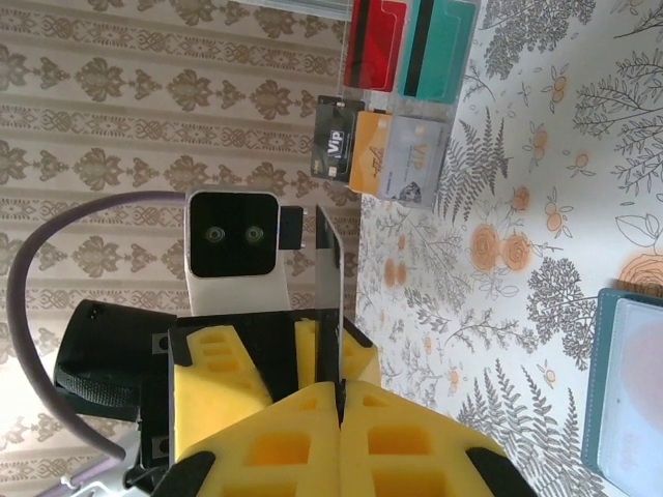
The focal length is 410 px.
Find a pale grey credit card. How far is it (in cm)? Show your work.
Pixel: (415, 144)
Edge pixels: (405, 203), (420, 119)
Size in the image = √((420 - 405)² + (203 - 119)²) = 85 px
Actual size ≈ 8.7 cm
Depth = focal length × actual size / size in the image = 410 × 8.7 / 85 = 42.0 cm
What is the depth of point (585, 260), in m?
0.243
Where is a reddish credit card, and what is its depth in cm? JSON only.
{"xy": [376, 30], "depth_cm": 41.2}
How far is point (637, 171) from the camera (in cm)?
21.3
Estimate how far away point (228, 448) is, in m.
0.063
